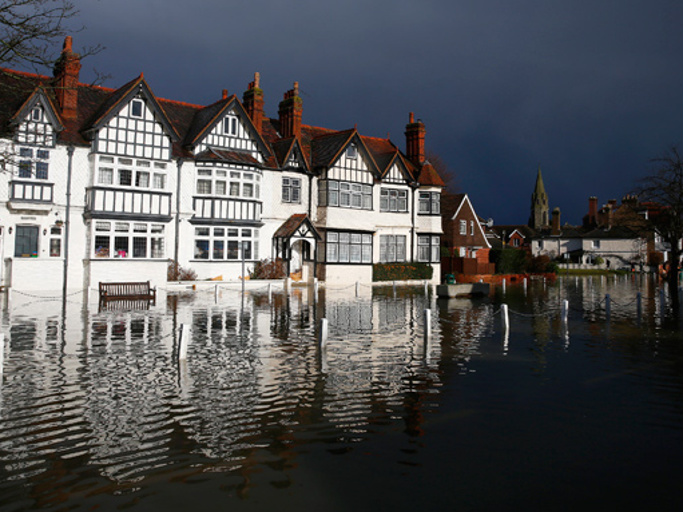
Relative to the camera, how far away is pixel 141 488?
19.7ft

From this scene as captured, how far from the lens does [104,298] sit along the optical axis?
24.1 metres

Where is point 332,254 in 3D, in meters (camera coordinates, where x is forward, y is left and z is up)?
(39.01, 0.63, 0.09)

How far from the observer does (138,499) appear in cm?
577

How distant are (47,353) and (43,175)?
774 inches

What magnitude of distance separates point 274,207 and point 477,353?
25.6 m

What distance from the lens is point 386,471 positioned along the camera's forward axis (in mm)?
6525

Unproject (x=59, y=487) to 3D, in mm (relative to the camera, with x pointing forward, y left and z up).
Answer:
(6023, 2950, -2419)

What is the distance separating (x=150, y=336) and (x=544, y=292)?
2861 centimetres

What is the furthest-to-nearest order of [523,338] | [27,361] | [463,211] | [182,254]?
[463,211], [182,254], [523,338], [27,361]

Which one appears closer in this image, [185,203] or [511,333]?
[511,333]

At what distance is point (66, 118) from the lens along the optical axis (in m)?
31.0

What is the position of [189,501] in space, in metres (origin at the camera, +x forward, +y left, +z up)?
(5.74, 1.52, -2.46)

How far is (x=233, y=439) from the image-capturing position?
752 centimetres

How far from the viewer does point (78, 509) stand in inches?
218

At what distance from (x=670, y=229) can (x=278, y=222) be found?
27120 millimetres

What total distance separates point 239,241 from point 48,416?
2725cm

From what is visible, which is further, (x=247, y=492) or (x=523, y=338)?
(x=523, y=338)

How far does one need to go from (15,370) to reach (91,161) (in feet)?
71.7

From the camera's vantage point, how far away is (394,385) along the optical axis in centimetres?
1045

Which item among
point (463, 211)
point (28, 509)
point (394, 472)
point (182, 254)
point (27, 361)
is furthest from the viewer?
point (463, 211)

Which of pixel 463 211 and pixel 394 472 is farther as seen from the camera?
pixel 463 211

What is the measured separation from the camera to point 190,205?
33743mm
